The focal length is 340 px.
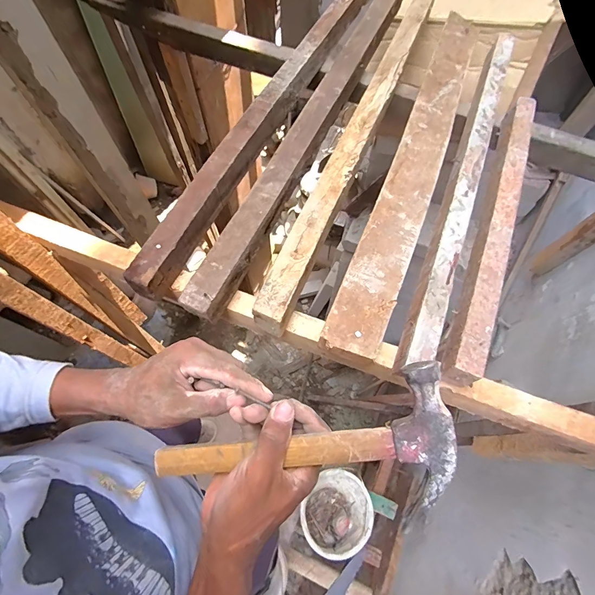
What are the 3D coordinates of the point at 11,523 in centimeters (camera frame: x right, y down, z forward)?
(-17.8, 14.0, 21.0)

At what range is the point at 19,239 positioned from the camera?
505 millimetres

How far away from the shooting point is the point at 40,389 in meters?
0.315

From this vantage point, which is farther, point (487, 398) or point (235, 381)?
point (487, 398)

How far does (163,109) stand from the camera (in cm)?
151.7

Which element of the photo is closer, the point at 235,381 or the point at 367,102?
the point at 235,381

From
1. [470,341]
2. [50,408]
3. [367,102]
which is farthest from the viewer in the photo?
[367,102]

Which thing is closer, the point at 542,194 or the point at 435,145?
the point at 435,145

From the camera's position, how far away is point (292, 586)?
2081 mm

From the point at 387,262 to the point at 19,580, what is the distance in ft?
1.486

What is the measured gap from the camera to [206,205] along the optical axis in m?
0.500

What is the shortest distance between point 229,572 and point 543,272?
1082 millimetres

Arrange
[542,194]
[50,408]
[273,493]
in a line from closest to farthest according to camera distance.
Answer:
1. [273,493]
2. [50,408]
3. [542,194]

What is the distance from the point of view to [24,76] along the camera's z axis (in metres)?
0.986

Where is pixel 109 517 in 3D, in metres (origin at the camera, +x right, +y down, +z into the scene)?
(-0.169, 0.197, 0.304)

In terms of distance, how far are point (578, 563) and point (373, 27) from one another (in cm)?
103.7

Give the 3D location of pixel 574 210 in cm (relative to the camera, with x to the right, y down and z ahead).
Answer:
(77.8, -24.4, 94.9)

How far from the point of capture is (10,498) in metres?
0.220

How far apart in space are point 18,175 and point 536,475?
7.948 ft

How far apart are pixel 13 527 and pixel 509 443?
2.531 ft

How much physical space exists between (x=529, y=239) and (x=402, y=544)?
1.112 metres

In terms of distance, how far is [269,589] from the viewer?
41.80 inches

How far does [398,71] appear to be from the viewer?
653 millimetres
